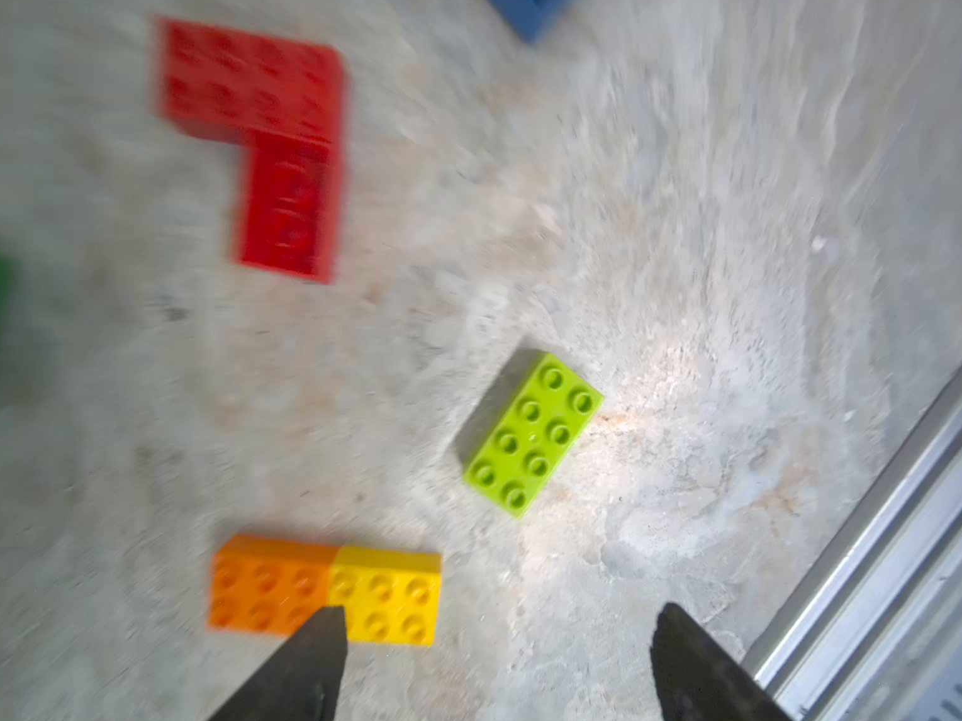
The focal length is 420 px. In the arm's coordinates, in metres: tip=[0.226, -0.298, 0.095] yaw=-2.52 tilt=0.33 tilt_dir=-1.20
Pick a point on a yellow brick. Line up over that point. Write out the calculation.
Yellow brick: pixel (385, 594)
Spot straight below the gripper: (482, 465)
Error right in the image ≈ -0.043 m
Error up in the image ≈ -0.049 m
Image right, in the arm's axes = (cos(yaw), sin(yaw)) = (cos(-2.52), sin(-2.52)) = (-0.813, -0.582)
Image up, in the arm's axes = (-sin(yaw), cos(yaw)) = (0.582, -0.813)
Move = error right × image right + error up × image up = -0.043 × (-0.813, -0.582) + (-0.049) × (0.582, -0.813) = (0.006, 0.065) m
New position = tip + move = (0.226, -0.298) + (0.006, 0.065) = (0.232, -0.233) m
Distance to move = √(0.006² + 0.065²) = 0.065 m
Already lined up (within 0.02 m)? 0.065 ≥ 0.02, so no
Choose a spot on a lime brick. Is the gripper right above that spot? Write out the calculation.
Lime brick: pixel (530, 433)
Spot straight below the gripper: (482, 465)
Error right in the image ≈ 0.022 m
Error up in the image ≈ 0.013 m
Image right, in the arm's axes = (cos(yaw), sin(yaw)) = (cos(-2.52), sin(-2.52)) = (-0.813, -0.582)
Image up, in the arm's axes = (-sin(yaw), cos(yaw)) = (0.582, -0.813)
Move = error right × image right + error up × image up = 0.022 × (-0.813, -0.582) + 0.013 × (0.582, -0.813) = (-0.010, -0.023) m
New position = tip + move = (0.226, -0.298) + (-0.010, -0.023) = (0.216, -0.321) m
Distance to move = √((-0.010)² + (-0.023)²) = 0.025 m
Lined up (within 0.02 m)? 0.025 ≥ 0.02, so no
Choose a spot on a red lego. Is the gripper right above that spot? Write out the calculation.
Red lego: pixel (279, 115)
Spot straight below the gripper: (482, 465)
Error right in the image ≈ -0.074 m
Error up in the image ≈ 0.130 m
Image right, in the arm's axes = (cos(yaw), sin(yaw)) = (cos(-2.52), sin(-2.52)) = (-0.813, -0.582)
Image up, in the arm's axes = (-sin(yaw), cos(yaw)) = (0.582, -0.813)
Move = error right × image right + error up × image up = -0.074 × (-0.813, -0.582) + 0.130 × (0.582, -0.813) = (0.136, -0.063) m
New position = tip + move = (0.226, -0.298) + (0.136, -0.063) = (0.362, -0.361) m
Distance to move = √(0.136² + (-0.063)²) = 0.150 m
Lined up (within 0.02 m)? 0.150 ≥ 0.02, so no
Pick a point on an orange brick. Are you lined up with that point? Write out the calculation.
Orange brick: pixel (268, 586)
Spot straight below the gripper: (482, 465)
Error right in the image ≈ -0.090 m
Error up in the image ≈ -0.041 m
Image right, in the arm's axes = (cos(yaw), sin(yaw)) = (cos(-2.52), sin(-2.52)) = (-0.813, -0.582)
Image up, in the arm's axes = (-sin(yaw), cos(yaw)) = (0.582, -0.813)
Move = error right × image right + error up × image up = -0.090 × (-0.813, -0.582) + (-0.041) × (0.582, -0.813) = (0.049, 0.086) m
New position = tip + move = (0.226, -0.298) + (0.049, 0.086) = (0.275, -0.212) m
Distance to move = √(0.049² + 0.086²) = 0.099 m
Lined up (within 0.02 m)? 0.099 ≥ 0.02, so no
